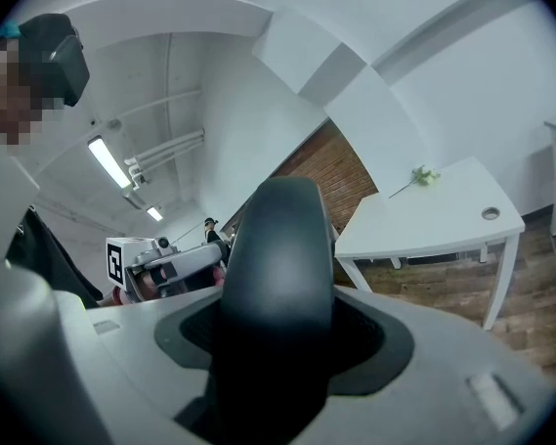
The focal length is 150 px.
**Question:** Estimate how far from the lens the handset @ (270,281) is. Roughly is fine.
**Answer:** That's 7 centimetres.

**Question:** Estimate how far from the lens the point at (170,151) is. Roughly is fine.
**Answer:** That's 178 centimetres.

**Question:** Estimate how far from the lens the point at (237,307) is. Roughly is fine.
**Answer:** That's 7 centimetres.

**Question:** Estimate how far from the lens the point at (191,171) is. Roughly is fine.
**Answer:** That's 330 centimetres.

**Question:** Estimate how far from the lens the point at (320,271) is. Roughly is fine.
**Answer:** That's 8 centimetres.

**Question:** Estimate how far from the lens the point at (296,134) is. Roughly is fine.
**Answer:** That's 112 centimetres.

